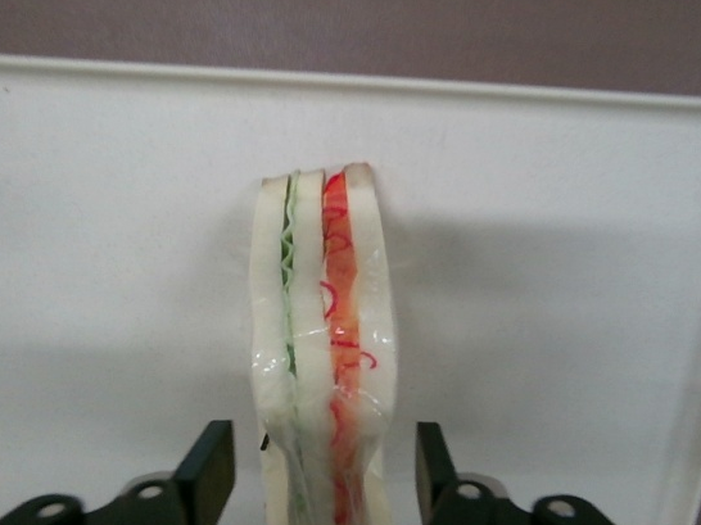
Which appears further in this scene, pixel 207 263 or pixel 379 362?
pixel 207 263

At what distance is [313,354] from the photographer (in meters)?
0.152

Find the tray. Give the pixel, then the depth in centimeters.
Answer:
(105,223), 21.9 centimeters

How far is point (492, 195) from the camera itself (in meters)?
0.215

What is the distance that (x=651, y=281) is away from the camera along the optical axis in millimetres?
224

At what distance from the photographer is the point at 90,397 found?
0.238 metres

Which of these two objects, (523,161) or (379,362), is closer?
(379,362)

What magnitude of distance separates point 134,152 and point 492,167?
0.151 m

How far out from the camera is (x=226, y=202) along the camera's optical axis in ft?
0.711

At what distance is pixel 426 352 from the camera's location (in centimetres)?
23.2

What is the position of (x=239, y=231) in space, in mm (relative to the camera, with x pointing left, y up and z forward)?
(48, 13, 219)

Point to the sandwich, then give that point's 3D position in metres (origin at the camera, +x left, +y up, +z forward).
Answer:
(324, 354), at (0.008, -0.028, 0.152)

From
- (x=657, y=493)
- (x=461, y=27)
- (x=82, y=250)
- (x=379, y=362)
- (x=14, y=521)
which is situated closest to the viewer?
(x=14, y=521)

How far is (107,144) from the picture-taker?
0.211 meters

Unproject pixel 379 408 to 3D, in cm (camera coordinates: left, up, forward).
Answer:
(-0.9, -4.5, 15.0)

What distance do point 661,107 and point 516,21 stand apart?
7.1 cm

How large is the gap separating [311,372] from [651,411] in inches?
7.43

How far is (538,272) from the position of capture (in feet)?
0.732

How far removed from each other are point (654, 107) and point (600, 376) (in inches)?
4.87
